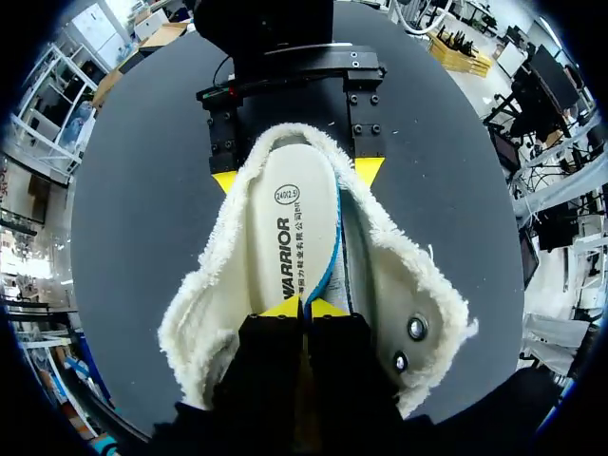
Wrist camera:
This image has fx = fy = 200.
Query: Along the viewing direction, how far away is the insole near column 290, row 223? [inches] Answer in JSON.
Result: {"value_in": 4.2}
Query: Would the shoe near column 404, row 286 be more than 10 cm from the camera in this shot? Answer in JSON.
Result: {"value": false}
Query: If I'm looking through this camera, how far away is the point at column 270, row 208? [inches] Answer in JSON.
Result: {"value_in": 4.4}
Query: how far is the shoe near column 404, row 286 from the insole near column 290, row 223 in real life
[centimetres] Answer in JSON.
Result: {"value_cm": 6.6}
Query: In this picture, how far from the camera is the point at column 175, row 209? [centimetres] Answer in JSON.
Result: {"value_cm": 15.8}
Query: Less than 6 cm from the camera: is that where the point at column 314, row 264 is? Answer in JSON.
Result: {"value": false}
